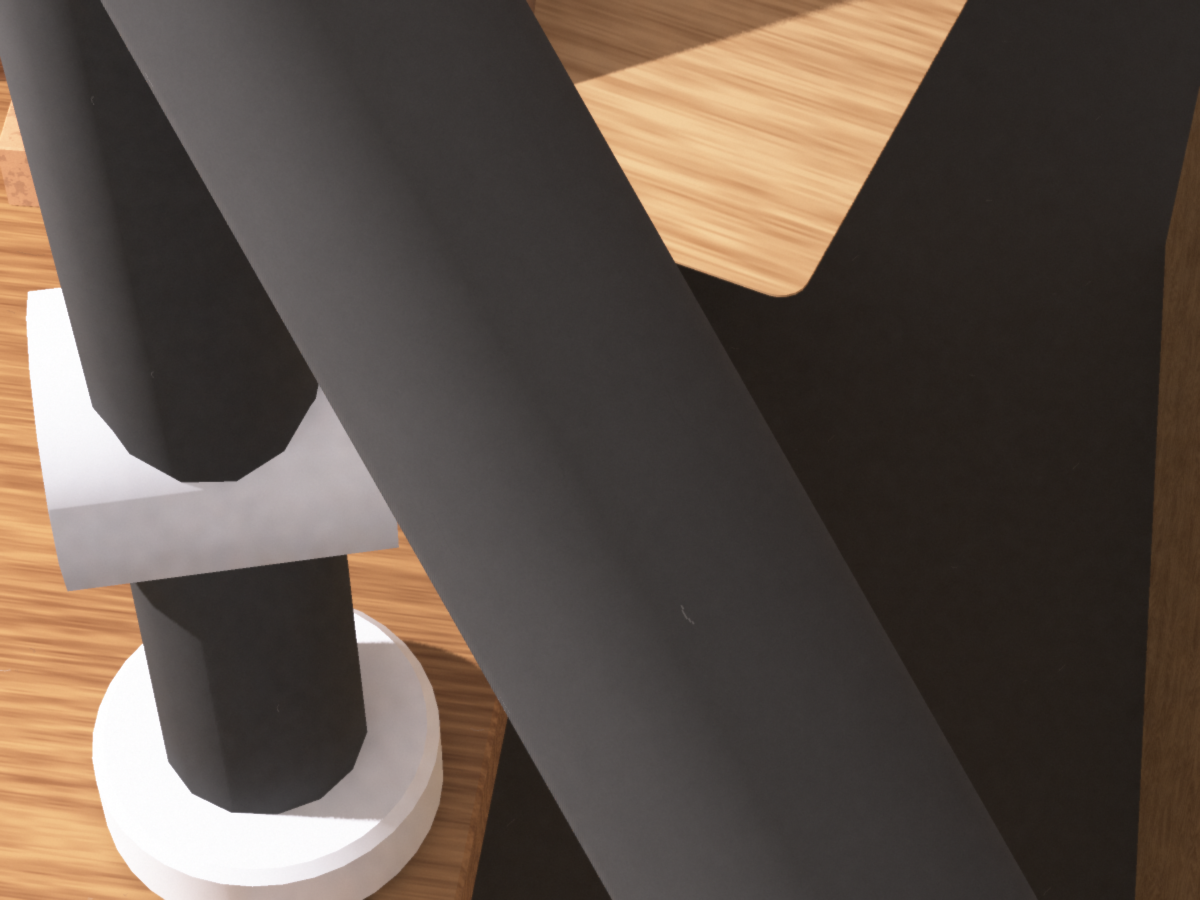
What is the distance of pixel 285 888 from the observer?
0.986 meters

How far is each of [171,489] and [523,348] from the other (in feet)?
1.104

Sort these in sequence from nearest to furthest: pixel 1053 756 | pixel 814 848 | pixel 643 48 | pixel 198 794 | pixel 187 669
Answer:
pixel 814 848
pixel 187 669
pixel 198 794
pixel 643 48
pixel 1053 756

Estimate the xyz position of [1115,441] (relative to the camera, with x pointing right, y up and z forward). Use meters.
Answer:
(0.365, 0.006, 2.153)

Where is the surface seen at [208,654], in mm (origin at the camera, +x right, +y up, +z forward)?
(-119, -62, 923)

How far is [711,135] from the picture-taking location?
1.231 meters

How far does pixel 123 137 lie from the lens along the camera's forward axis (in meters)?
0.681

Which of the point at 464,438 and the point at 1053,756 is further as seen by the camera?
the point at 1053,756

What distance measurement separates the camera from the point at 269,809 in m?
0.993

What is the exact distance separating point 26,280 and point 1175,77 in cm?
138.7

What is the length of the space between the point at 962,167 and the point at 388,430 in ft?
5.963

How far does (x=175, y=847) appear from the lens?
987 millimetres

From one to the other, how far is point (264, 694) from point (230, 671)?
1.6 centimetres

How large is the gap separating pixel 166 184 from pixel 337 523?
182 millimetres

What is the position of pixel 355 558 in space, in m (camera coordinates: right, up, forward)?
(-0.089, -0.039, 1.102)

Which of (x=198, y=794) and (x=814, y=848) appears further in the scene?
(x=198, y=794)

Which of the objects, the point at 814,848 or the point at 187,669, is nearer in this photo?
the point at 814,848

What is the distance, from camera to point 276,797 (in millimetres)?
987

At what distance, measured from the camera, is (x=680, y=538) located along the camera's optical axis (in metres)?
0.528

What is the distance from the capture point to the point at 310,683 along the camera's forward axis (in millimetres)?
948

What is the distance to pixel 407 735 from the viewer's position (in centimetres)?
101.4

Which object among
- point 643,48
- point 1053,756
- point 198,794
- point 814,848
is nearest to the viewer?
point 814,848

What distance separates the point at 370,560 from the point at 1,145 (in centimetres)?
23.3
